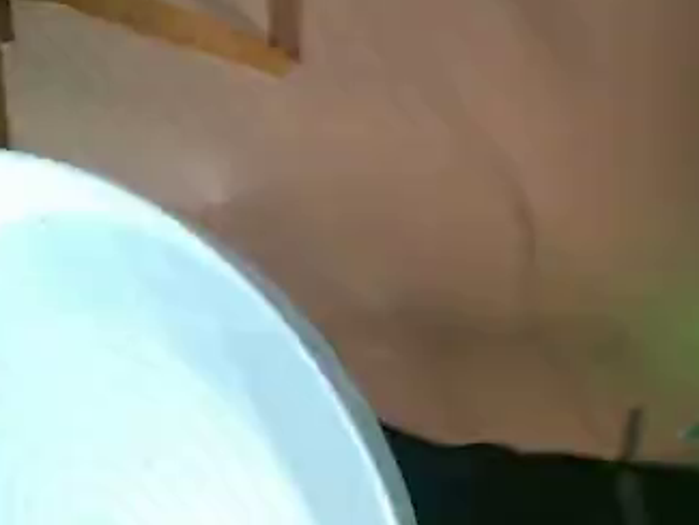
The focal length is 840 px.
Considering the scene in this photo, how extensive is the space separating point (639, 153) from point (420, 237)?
0.18m

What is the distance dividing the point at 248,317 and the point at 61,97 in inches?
19.55

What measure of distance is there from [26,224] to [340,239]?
1.451 ft

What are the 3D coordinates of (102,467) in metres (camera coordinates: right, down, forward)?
(-0.054, 0.046, 0.190)

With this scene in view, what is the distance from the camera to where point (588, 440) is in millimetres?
719

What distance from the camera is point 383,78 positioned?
0.48 m

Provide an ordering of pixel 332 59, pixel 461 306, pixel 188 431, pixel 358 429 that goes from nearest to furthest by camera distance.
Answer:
pixel 358 429 → pixel 188 431 → pixel 332 59 → pixel 461 306

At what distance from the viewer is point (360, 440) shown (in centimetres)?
14.5

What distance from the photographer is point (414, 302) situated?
64.8 centimetres

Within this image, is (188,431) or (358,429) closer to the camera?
(358,429)

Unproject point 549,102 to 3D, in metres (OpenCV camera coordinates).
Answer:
(0.108, -0.086, 0.449)

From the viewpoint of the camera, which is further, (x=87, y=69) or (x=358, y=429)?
(x=87, y=69)

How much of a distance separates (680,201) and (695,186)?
15 millimetres

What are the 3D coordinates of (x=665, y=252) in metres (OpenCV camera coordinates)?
(0.198, -0.007, 0.503)

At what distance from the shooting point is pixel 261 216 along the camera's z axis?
0.63m

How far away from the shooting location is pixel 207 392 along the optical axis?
0.17m

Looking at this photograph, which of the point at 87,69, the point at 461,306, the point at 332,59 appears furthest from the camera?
the point at 461,306

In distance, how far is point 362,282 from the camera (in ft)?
2.14

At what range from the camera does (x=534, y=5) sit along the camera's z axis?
0.41 metres

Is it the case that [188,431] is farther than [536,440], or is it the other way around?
[536,440]

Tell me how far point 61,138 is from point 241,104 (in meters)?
0.17

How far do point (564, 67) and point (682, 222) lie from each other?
12.6 centimetres

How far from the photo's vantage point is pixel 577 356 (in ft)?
2.04
